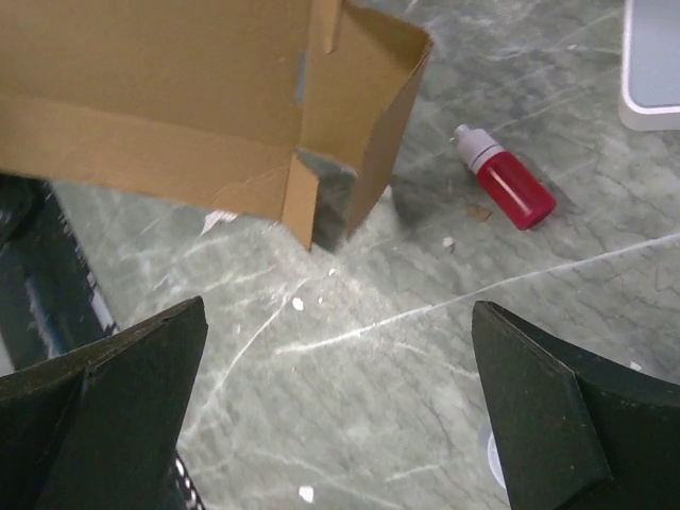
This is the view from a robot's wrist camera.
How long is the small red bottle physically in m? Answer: About 0.060 m.
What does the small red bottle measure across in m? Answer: About 0.019 m.
